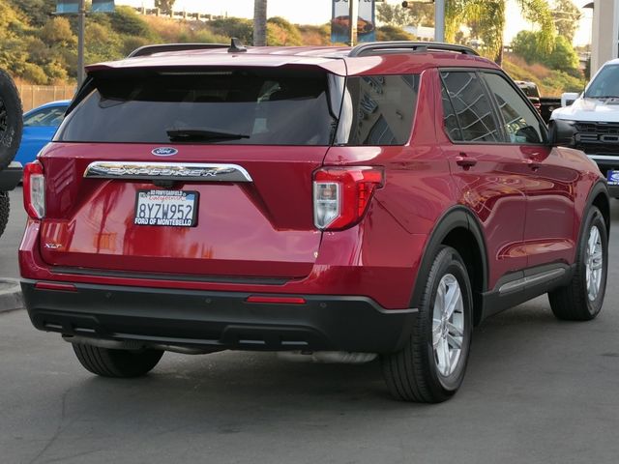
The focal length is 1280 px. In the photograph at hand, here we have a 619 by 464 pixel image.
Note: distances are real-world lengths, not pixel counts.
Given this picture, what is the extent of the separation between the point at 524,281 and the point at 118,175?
8.90 ft

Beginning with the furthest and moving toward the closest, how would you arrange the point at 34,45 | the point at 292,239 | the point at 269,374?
1. the point at 34,45
2. the point at 269,374
3. the point at 292,239

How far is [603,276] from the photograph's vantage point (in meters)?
9.06

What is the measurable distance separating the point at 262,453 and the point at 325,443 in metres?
0.32

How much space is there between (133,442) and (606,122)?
1116cm

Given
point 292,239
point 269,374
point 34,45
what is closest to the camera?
point 292,239

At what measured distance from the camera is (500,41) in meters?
53.3

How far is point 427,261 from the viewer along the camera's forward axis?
5957 mm

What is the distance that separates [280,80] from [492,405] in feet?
6.26

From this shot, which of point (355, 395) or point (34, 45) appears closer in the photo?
point (355, 395)

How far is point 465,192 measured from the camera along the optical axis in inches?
253

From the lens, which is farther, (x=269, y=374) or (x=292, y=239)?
(x=269, y=374)

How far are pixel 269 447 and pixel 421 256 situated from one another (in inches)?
44.8

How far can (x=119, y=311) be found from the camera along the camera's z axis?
18.9 ft

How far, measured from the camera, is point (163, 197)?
574 cm

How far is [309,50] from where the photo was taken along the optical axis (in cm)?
633

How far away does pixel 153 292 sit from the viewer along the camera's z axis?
5688mm

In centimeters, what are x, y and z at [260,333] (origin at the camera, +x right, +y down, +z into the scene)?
(-21, 44, 557)

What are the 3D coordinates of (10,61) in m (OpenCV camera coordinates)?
(-14.50, -8.27, 61.97)

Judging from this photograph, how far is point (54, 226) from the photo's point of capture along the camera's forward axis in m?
5.99

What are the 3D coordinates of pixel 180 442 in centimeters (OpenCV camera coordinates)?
(-56, 92, 560)

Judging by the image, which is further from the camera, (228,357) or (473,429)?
(228,357)

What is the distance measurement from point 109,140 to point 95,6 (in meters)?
31.8
